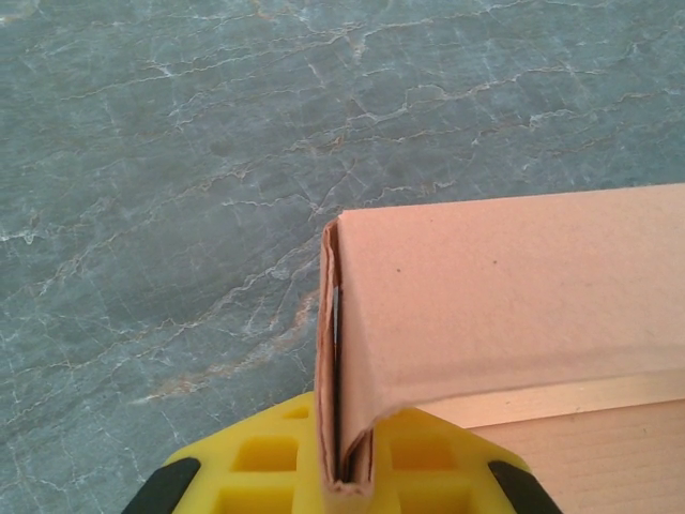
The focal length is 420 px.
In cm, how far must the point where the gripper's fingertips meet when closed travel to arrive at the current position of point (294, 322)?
14.8

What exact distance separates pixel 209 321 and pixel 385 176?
14.3 cm

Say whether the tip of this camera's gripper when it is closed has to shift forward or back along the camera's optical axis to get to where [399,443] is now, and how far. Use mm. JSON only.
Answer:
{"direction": "back", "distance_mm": 22}

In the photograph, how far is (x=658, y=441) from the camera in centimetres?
14.4

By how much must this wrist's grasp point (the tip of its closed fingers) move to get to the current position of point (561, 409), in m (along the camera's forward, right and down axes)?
(0.050, 0.076, 0.017)

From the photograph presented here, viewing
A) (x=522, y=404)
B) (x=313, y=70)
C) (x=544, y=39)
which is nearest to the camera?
(x=522, y=404)

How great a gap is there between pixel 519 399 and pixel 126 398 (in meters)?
0.19

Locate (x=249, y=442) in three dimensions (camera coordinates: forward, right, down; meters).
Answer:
(0.070, -0.015, 0.031)

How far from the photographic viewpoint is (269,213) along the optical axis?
26.0 centimetres

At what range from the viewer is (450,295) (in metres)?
0.06

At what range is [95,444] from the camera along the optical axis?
0.21 metres

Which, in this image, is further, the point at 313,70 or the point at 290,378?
the point at 313,70

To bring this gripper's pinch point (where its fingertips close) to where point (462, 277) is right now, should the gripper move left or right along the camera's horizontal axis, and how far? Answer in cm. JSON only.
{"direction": "right", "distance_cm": 1.7}

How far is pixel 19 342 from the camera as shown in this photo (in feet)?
0.72

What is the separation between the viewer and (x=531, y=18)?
340 millimetres

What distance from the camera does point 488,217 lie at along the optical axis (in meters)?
0.07

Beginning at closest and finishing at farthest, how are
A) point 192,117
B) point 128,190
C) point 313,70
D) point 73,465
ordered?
point 73,465, point 128,190, point 192,117, point 313,70

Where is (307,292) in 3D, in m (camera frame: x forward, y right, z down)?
(0.246, -0.017, 0.020)

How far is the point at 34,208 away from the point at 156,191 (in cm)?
7.0

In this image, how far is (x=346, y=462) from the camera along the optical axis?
65 mm

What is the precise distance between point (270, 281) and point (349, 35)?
19.8 cm

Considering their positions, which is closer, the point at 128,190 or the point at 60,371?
the point at 60,371

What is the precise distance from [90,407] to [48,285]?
7.2 cm

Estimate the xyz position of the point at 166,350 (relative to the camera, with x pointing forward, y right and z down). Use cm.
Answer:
(22.7, -9.2, 5.0)

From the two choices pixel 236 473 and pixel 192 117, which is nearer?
pixel 236 473

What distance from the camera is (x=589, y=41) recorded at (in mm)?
339

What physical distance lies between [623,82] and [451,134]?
0.16 m
